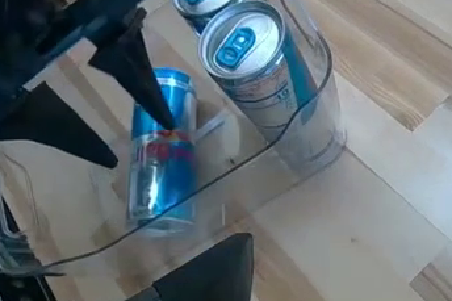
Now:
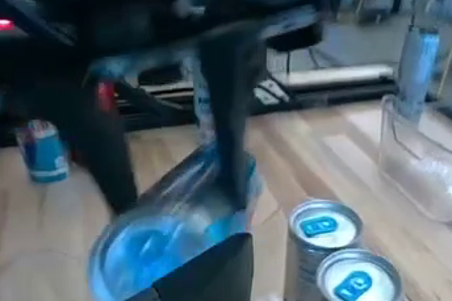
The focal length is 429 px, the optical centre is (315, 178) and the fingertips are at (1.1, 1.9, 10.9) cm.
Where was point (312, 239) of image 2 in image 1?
[196, 7]
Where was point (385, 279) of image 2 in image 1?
[270, 24]
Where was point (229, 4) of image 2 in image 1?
out of view
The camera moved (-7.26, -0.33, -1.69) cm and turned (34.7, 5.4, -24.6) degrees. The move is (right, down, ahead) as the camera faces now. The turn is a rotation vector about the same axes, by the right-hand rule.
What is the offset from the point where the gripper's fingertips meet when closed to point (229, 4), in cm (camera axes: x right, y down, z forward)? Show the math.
Same point in image 1: out of view, so can't triangulate
Depth by eye: about 18.5 cm
Right of the camera = (x - centre x) * depth / focal length = (229 - 315) * 18.5 / 429 = -3.7 cm
Down from the camera = (y - centre y) * depth / focal length = (4 - 178) * 18.5 / 429 = -7.5 cm
Offset = (right, down, depth) - fingertips = (-3.7, -7.5, 18.5) - (1.1, 1.9, 10.9) = (-4.8, -9.4, 7.6) cm
Between the fingers? no
